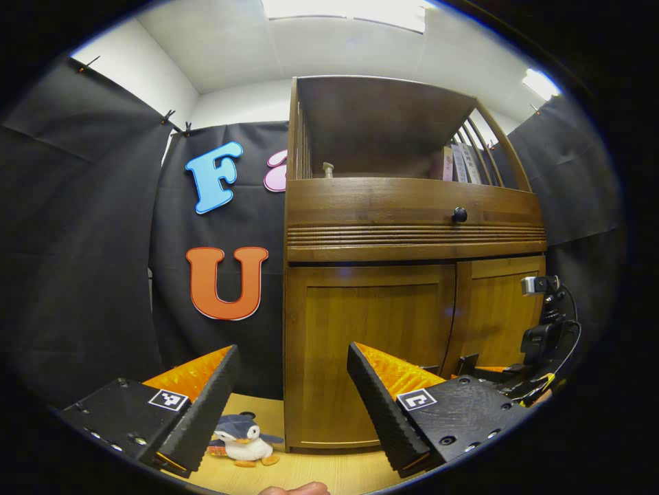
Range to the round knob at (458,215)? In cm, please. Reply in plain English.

The distance from the camera to the round knob at (458,215) is 29.5 centimetres.

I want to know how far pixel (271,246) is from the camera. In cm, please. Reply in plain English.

Looking through the camera, pixel (271,246) is about 69.6 centimetres away.

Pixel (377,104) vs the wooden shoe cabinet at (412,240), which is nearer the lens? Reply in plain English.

Comparing pixel (377,104) with the wooden shoe cabinet at (412,240), the nearer to the camera is the wooden shoe cabinet at (412,240).

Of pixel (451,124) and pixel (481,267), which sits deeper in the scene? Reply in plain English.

Depth comparison of pixel (451,124) and pixel (481,267): the farther is pixel (451,124).

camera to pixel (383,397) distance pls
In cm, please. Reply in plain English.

Pixel (383,397) appears at a camera distance of 7.5 centimetres.

